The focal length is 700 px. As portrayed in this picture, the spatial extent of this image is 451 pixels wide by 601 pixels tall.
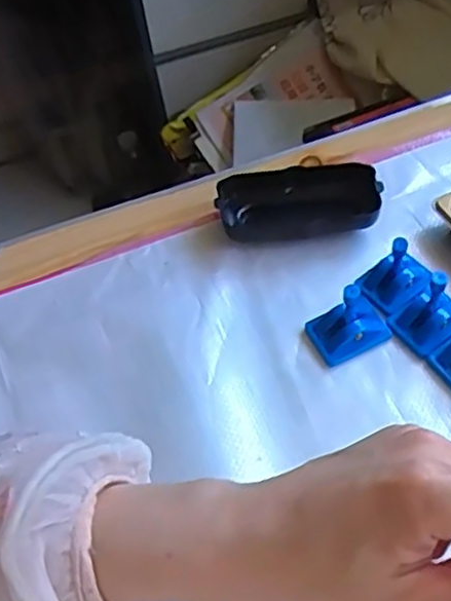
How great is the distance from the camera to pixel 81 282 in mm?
482

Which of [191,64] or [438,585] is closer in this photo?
[438,585]

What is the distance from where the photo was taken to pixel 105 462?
0.321m

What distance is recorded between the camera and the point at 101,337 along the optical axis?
45.1 cm

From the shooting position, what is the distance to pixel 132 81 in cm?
134.6

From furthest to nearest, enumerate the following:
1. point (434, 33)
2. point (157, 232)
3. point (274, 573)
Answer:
point (434, 33) → point (157, 232) → point (274, 573)

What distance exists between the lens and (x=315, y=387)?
0.418 metres

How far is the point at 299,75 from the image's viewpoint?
1.231 metres

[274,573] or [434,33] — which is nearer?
[274,573]

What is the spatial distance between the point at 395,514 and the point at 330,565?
30mm

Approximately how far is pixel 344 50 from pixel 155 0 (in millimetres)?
323

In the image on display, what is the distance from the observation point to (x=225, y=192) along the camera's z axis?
0.492 meters

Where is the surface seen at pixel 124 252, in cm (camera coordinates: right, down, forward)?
(-6.8, -3.4, 49.5)

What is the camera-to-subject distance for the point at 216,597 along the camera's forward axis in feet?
0.911

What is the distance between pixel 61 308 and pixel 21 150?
1.288m

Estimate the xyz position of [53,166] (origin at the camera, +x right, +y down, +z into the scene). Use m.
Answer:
(-0.391, -0.312, 1.668)

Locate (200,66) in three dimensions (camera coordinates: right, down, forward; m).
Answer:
(-0.043, -0.433, 1.290)

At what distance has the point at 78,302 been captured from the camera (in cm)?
46.8

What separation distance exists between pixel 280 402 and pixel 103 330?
0.404 ft

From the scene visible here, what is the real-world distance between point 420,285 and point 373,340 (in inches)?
2.02

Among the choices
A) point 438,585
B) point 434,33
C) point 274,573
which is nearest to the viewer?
point 438,585

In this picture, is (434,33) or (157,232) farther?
(434,33)

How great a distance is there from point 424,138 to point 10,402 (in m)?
0.351
